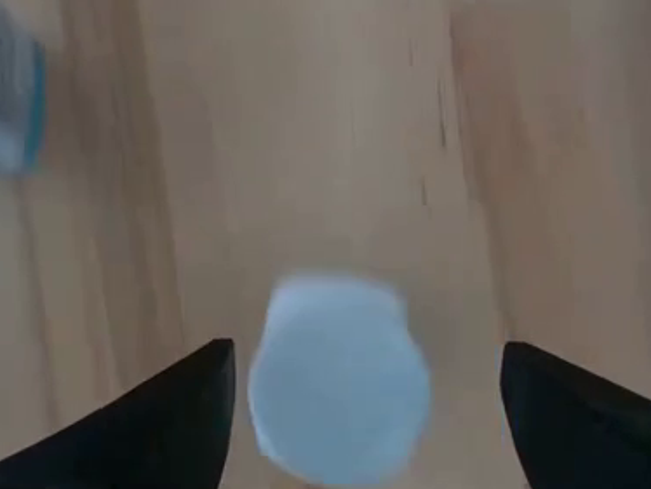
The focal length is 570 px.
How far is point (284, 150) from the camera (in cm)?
20.4
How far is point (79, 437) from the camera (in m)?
0.066
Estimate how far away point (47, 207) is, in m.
0.199
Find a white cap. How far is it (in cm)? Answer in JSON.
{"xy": [342, 395], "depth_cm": 12.1}
